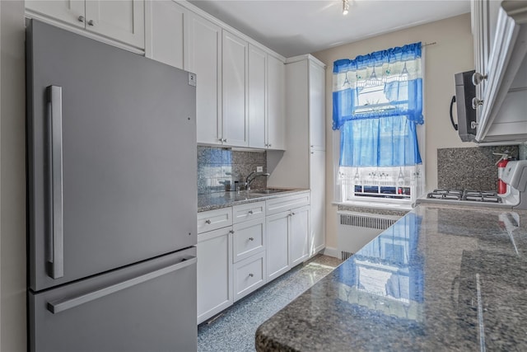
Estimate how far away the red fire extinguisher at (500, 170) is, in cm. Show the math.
Edges: (500, 153), (505, 193)
Actual size ≈ 33.2 cm
Apparent size = √((505 − 500)² + (193 − 153)²) = 40 px
Focal length ≈ 270 px
Depth = focal length × actual size ÷ apparent size = 270 × 33.2 ÷ 40 = 224.1 cm
